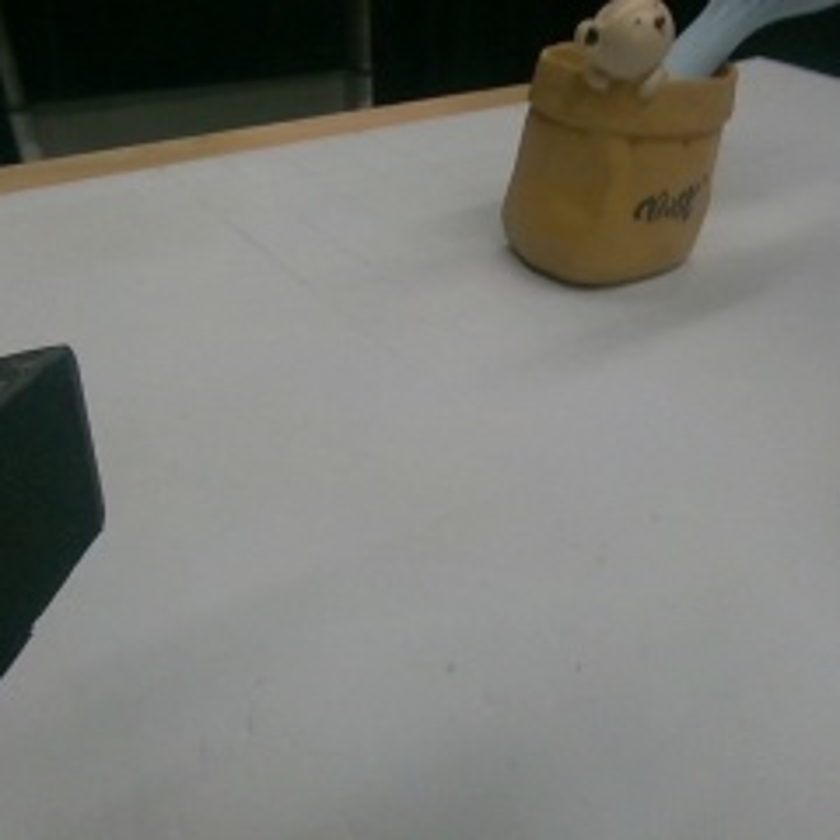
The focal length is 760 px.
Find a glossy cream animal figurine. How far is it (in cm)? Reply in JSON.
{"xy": [628, 36], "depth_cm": 24.2}
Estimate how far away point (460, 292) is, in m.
0.295
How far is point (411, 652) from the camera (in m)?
0.164
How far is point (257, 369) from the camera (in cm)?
24.7
